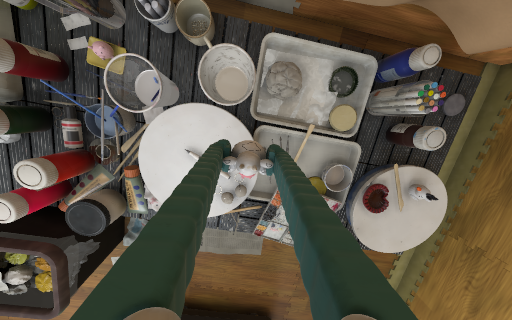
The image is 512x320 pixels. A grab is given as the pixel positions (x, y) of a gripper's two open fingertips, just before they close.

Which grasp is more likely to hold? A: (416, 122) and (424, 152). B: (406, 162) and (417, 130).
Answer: A

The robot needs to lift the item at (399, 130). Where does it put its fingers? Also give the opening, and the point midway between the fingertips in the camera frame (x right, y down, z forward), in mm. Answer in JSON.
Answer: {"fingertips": [[415, 152], [427, 120]], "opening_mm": 75, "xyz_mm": [387, -53, 428]}

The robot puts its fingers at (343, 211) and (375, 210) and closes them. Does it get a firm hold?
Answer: No

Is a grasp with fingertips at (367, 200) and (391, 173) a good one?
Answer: No

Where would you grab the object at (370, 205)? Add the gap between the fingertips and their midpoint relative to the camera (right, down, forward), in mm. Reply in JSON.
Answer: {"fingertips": [[363, 210], [386, 183]], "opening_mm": 90, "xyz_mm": [318, 100, 489]}

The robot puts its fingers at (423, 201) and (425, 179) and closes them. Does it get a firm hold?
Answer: Yes

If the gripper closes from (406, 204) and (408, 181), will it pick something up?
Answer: No

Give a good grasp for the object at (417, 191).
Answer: [[409, 199], [432, 187]]

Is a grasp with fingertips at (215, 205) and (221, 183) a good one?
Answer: No

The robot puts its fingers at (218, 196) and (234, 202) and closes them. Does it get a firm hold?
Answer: Yes

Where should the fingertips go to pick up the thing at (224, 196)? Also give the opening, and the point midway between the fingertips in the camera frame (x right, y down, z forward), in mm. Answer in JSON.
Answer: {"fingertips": [[223, 204], [231, 188]], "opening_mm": 50, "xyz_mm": [-72, 94, 469]}

